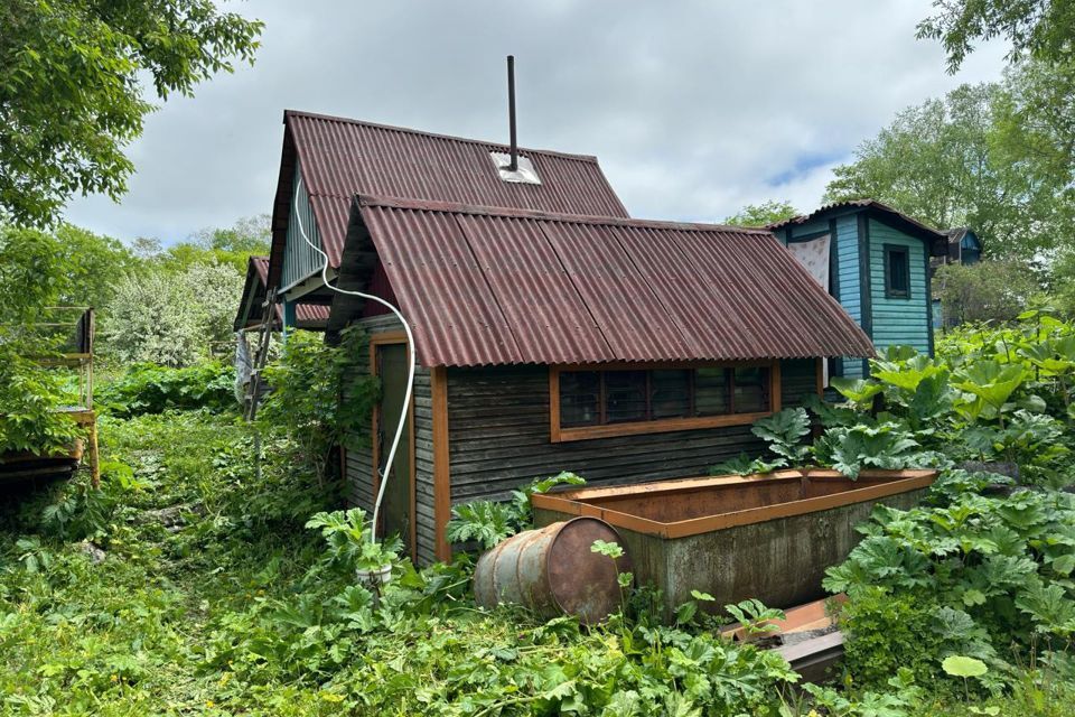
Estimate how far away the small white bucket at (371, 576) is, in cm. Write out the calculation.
Edge pixels: (357, 580), (392, 575)
True size ≈ 27.7 cm
Apparent size = sqrt((392 - 357)^2 + (580 - 575)^2) = 35 px
Focal length ≈ 650 px
Distance = focal length * true size / apparent size = 650 * 27.7 / 35 = 514.4 cm
